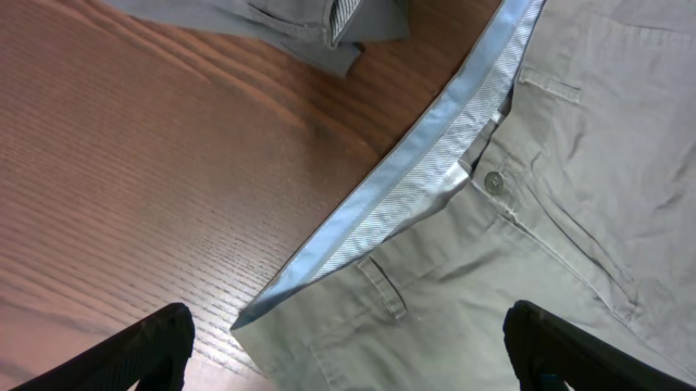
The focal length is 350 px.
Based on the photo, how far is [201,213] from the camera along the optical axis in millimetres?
247

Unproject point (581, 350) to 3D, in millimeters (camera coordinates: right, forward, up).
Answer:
(45, 69, -30)

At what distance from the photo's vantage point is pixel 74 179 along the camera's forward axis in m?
0.24

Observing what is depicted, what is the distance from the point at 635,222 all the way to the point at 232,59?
0.34 metres

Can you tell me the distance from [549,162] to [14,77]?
38.1 cm

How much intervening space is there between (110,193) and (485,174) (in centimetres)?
26.9

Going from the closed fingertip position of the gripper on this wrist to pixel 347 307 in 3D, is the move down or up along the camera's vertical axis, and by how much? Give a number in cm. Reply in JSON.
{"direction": "down", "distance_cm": 4.9}

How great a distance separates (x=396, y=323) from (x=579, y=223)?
16.5 cm

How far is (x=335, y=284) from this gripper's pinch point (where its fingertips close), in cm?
16.7

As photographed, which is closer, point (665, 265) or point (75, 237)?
point (75, 237)

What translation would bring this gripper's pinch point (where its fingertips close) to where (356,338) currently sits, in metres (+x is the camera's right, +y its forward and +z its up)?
(0.005, 0.167, -0.072)

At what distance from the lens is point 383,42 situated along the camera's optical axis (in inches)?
10.05

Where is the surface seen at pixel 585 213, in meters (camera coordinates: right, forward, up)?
(0.186, 0.278, -0.014)

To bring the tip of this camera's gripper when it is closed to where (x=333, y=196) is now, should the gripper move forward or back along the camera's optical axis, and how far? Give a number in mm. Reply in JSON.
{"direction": "forward", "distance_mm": 161}

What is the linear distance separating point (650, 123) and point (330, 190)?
0.864ft

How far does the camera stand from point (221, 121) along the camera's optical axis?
24.5 cm

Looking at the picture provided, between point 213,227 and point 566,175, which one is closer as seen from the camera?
point 213,227

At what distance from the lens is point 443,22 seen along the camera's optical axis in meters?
0.26

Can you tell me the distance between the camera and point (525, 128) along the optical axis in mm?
270

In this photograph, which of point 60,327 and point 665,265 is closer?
point 60,327

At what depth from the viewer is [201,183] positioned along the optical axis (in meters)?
0.25

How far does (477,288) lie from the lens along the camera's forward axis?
0.27 meters

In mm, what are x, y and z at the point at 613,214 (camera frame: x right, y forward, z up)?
(211, 281, -15)

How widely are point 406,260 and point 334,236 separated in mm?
57

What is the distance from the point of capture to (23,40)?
0.23m
